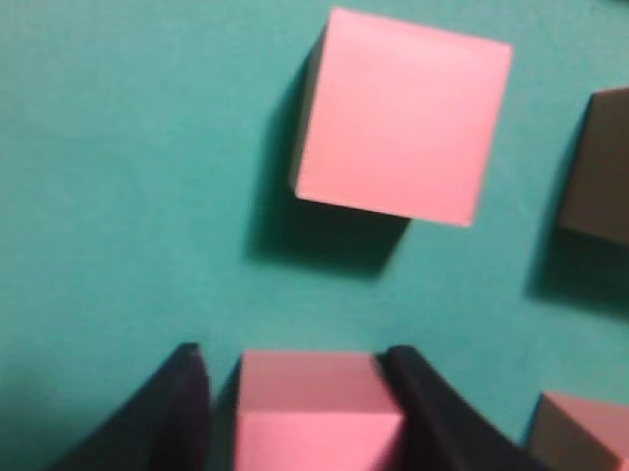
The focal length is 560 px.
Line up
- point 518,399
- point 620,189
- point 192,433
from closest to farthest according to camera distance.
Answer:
point 192,433, point 620,189, point 518,399

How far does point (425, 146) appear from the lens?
91 mm

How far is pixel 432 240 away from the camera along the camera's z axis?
122 millimetres

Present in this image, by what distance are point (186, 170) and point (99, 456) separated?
58 mm

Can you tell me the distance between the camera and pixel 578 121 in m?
0.122

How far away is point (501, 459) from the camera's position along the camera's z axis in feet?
0.253

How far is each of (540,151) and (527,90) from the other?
13 mm

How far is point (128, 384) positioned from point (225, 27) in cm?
7.8

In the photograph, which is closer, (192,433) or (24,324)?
(192,433)

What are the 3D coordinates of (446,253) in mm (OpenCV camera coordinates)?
(29, 4, 123)

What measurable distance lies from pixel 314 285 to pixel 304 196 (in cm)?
3.5

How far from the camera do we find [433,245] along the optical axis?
0.403 feet

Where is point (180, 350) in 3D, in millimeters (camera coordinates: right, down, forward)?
(-27, 23, 112)

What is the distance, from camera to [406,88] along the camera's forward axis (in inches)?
3.51

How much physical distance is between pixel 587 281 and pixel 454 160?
56 mm

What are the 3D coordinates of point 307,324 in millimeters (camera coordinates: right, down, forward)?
(-2, 19, 123)

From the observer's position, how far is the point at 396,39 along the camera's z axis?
87 millimetres

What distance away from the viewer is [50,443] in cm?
12.1

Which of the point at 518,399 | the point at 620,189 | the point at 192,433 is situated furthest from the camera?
the point at 518,399

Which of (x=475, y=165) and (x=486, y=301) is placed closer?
(x=475, y=165)

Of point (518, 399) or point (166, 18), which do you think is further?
point (518, 399)

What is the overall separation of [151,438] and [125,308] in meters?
0.044

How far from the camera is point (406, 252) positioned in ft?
0.401
